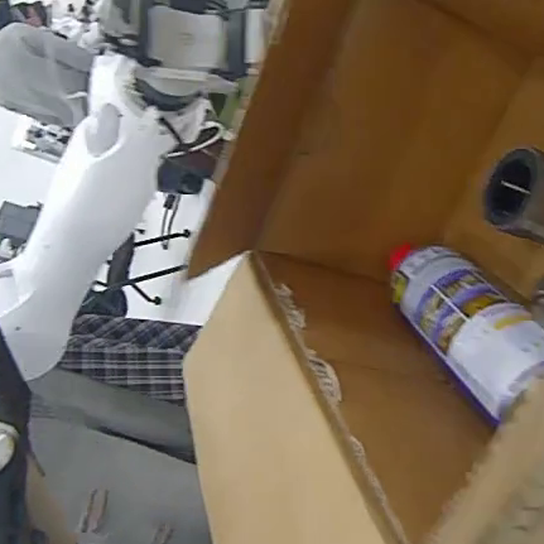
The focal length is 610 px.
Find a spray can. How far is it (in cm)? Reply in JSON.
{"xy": [495, 347], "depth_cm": 33.7}
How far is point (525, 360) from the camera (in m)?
0.318
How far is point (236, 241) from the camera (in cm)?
45.5
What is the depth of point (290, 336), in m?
0.368
